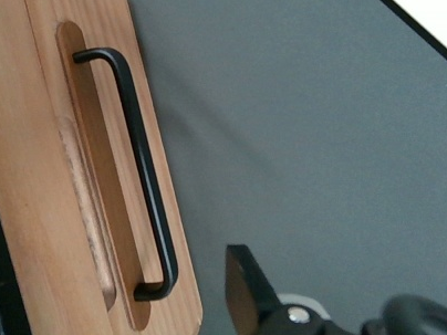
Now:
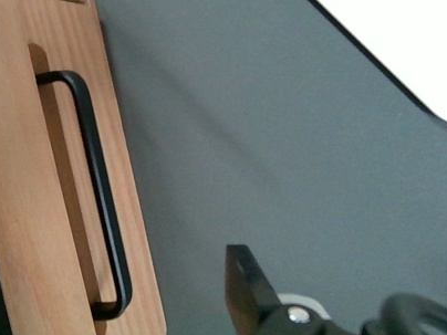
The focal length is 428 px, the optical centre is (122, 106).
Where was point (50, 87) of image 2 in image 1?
[87, 66]
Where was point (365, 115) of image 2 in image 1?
[410, 87]
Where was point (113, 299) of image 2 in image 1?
[159, 279]
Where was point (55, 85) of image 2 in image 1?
[93, 63]
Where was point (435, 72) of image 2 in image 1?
out of view
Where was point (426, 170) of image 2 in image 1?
out of view
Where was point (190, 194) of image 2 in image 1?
[226, 173]
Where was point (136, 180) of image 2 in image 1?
[169, 162]
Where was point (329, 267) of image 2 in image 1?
[371, 244]
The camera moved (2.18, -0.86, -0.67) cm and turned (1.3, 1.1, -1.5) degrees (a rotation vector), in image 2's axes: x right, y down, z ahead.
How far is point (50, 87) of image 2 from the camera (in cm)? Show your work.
In image 1: (87, 66)
Lens distortion: small
Without the rotation = (87, 66) rotated by (-1.3, -1.1, 1.5) degrees = (80, 75)
Shift in x = 80 - 50 = 30 px
Pixels from centre = 80 - 122 = -42 px
Depth = (focal length * move right - pixels from centre * move ahead) / shift = (428 * 2.18 - (-42) * (-0.67)) / 30 = (933.04 - 28.14) / 30 = 904.9 / 30 = 30.2 cm
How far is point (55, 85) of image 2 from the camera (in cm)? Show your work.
In image 1: (93, 63)
Lens distortion: small
Without the rotation = (93, 63) rotated by (-1.3, -1.1, 1.5) degrees = (86, 72)
Shift in x = 86 - 55 = 31 px
Pixels from centre = 86 - 122 = -36 px
Depth = (focal length * move right - pixels from centre * move ahead) / shift = (428 * 2.18 - (-36) * (-0.67)) / 31 = (933.04 - 24.12) / 31 = 908.92 / 31 = 29.3 cm
